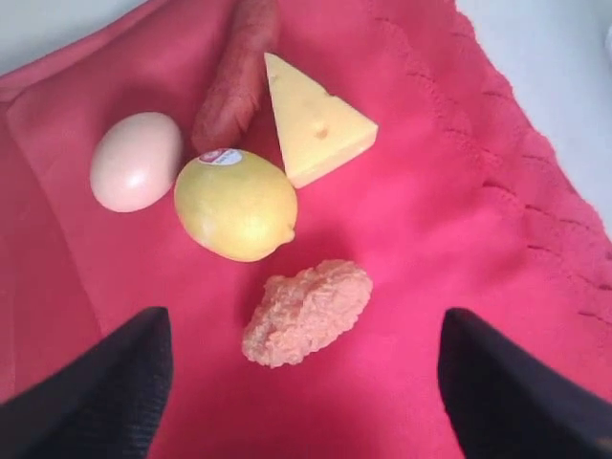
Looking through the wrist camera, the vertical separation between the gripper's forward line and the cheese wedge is 3 centimetres up.
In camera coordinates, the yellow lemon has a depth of 21 centimetres.
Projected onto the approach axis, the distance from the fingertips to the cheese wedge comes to 13 centimetres.
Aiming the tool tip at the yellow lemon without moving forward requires 3 centimetres to the left and 0 centimetres up.
